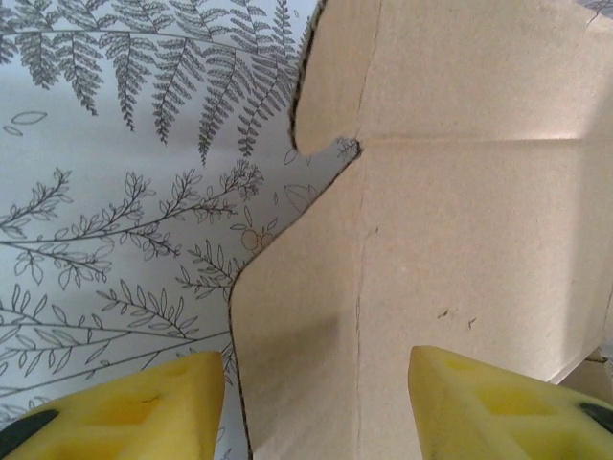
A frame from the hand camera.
Shift the hand to face the cardboard at pixel (461, 239): how much over and up or down? Answer in a sentence.
The horizontal and vertical correction to target the cardboard at pixel (461, 239) is 56 mm right and 6 mm up.
How far must the end effector move forward until its tips are level with the cardboard at pixel (461, 239)? Answer in a sentence.
To be level with the cardboard at pixel (461, 239), the gripper must still advance 58 mm.
